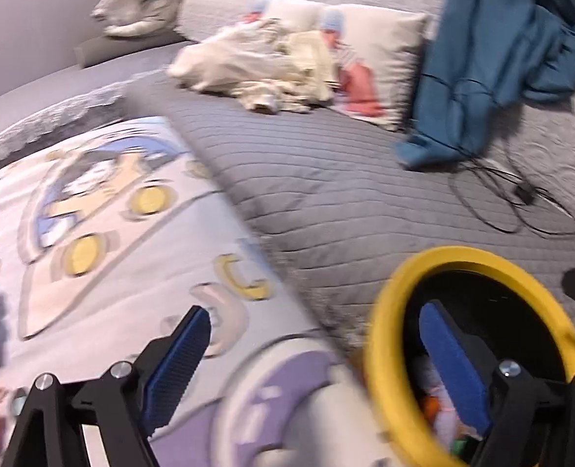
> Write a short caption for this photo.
Gripper beside a yellow-rimmed container
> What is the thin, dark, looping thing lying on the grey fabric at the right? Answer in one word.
Cable
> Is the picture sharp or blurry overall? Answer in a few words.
Somewhat blurry
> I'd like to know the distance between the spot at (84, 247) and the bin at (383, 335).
Approximately 10.6 in.
